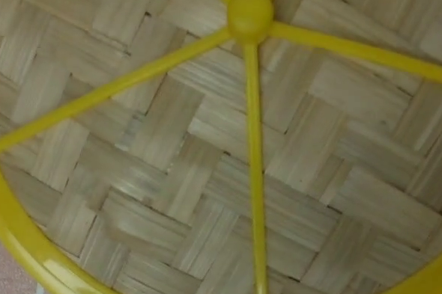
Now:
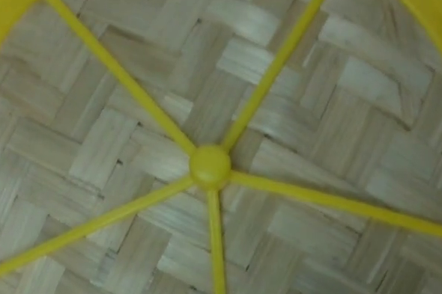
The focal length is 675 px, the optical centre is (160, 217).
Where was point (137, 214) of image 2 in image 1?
[167, 72]
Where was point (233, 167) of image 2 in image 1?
[275, 18]
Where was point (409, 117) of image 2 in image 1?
out of view
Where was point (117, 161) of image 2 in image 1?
[146, 14]
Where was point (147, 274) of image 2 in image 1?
[178, 138]
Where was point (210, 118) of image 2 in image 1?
out of view
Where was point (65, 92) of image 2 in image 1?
out of view
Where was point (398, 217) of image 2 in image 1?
out of view
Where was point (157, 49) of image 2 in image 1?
out of view
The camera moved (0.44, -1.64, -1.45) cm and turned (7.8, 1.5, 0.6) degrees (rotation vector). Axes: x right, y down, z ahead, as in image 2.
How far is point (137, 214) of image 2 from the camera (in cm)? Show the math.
Same point in image 1: (167, 72)
Lens distortion: small
Corrected for the turn = (167, 72) rotated by (-7.8, -1.5, -0.6) degrees = (148, 166)
Disparity in y = 166 - 214 = -48 px
Pixels from centre = 166 - 217 = -51 px
Depth = (focal length * move down - pixels from centre * move ahead) / disparity = (675 * (-1.64) - (-51) * (-1.45)) / (-48) = (-1107 - 73.95) / (-48) = -1180.95 / (-48) = 24.6 cm
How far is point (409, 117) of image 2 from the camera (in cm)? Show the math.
Same point in image 1: out of view, so can't triangulate
Depth by eye ~ 25.5 cm
